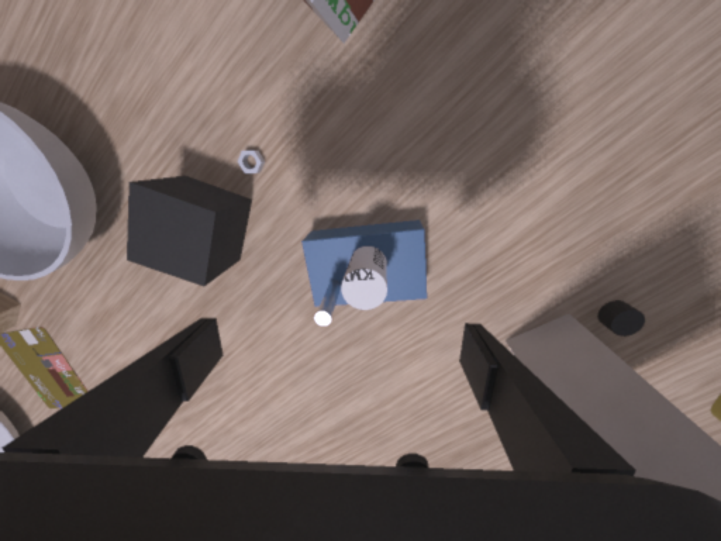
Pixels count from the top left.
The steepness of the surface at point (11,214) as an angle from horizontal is 41°.
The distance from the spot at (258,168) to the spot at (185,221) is 5cm.
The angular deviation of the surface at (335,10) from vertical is 47°.
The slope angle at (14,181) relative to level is 3°.
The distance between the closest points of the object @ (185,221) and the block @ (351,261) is 4cm.
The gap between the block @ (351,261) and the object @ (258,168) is 5cm.
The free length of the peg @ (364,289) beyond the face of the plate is 4cm.
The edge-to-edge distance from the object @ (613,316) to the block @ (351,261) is 12cm.
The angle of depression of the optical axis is 68°.
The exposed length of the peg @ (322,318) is 4cm.
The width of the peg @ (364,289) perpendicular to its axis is 2cm.
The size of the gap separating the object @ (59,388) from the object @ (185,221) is 16cm.
